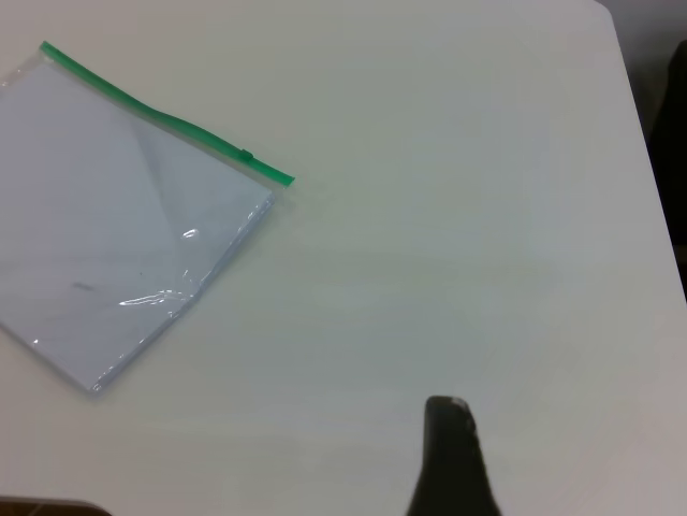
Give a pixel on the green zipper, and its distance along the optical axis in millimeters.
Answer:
(160, 117), 620 millimeters

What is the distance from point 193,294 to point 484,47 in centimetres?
39.5

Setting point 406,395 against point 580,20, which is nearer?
point 406,395

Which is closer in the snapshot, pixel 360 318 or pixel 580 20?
pixel 360 318

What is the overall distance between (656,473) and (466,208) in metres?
0.250

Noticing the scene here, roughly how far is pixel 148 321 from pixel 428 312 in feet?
0.720

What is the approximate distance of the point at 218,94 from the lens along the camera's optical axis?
0.637 m

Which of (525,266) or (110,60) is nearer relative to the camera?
(525,266)

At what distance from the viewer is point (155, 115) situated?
62.2 centimetres

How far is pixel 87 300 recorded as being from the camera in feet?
1.705

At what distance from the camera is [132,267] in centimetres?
53.6

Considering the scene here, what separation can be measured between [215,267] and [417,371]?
184 mm

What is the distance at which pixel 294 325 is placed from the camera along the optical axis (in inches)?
20.07

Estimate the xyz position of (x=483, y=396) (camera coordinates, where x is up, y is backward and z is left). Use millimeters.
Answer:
(-97, -481, -107)

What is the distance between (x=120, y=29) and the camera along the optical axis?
0.686 metres

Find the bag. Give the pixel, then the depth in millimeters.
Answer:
[118, 237], 551 millimeters

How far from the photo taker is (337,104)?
24.91 inches

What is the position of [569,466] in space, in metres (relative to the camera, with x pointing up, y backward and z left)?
(-0.140, -0.455, -0.160)

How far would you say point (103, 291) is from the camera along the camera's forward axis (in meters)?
0.524
